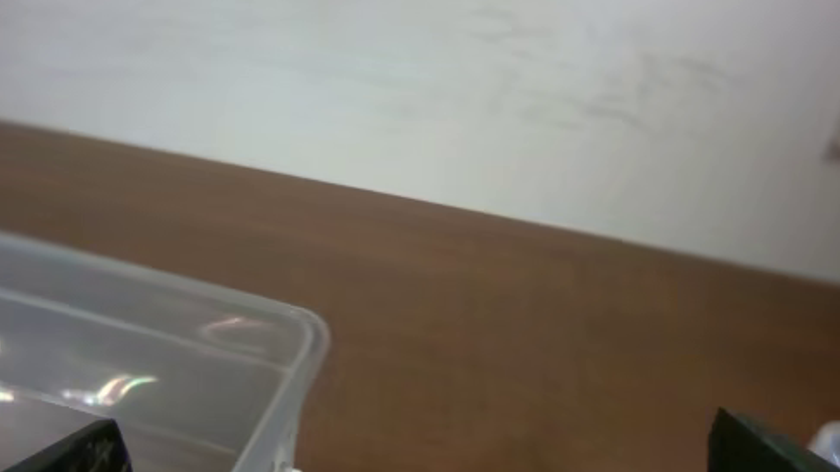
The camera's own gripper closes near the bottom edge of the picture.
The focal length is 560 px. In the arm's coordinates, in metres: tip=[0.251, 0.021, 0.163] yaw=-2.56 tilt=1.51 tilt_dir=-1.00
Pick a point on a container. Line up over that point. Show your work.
Container: at (23, 339)
Going straight down, the gripper lands: below the image
Gap right in the image ≈ -0.182 m
Gap up in the image ≈ 0.170 m
Image right, in the arm's axes = (cos(yaw), sin(yaw)) = (cos(-2.56), sin(-2.56)) = (-0.836, -0.549)
Image up, in the arm's axes = (-sin(yaw), cos(yaw)) = (0.549, -0.836)
Move = gap right × image right + gap up × image up = -0.182 × (-0.836, -0.549) + 0.170 × (0.549, -0.836) = (0.245, -0.042) m
Target = tip + move = (0.251, 0.021) + (0.245, -0.042) = (0.496, -0.021) m
Length of the move = √(0.245² + (-0.042)²) = 0.249 m
Lined up before moving (within 0.02 m)? 0.249 ≥ 0.02, so no
